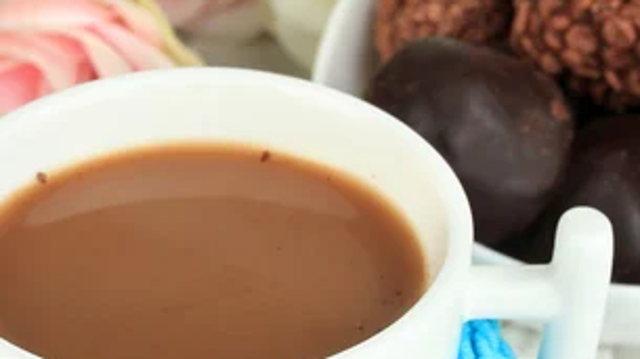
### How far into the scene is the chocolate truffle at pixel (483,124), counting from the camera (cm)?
Looks like 43.3 cm.

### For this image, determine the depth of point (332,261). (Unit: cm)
It's about 35.5 cm away.

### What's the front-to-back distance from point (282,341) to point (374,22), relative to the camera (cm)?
Something like 16.5 cm.

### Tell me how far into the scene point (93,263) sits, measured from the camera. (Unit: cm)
Close to 35.3 cm.

